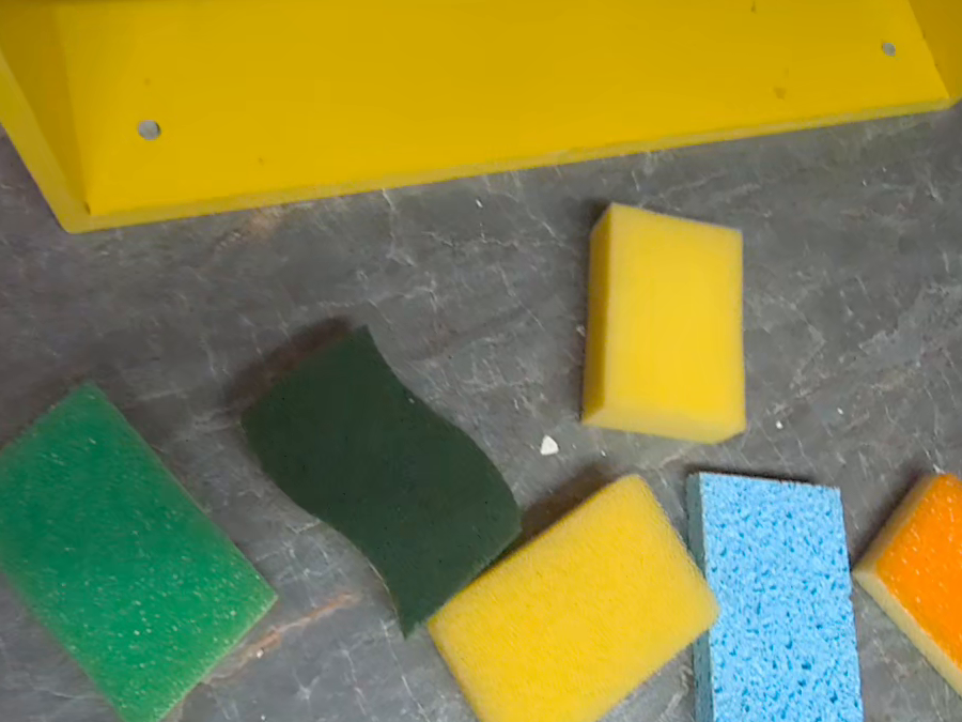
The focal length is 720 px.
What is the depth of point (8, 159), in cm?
32.6
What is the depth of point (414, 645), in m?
0.31
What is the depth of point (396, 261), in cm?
35.2
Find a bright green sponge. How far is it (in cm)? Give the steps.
Location: (107, 553)
Endpoints: (14, 441), (210, 670)
Apparent span = √((210 - 14)² + (670 - 441)²) = 301 px
Actual span ≈ 11.2 cm
Distance from the camera = focal length · actual span / apparent span = 720 · 11.2 / 301 = 26.8 cm
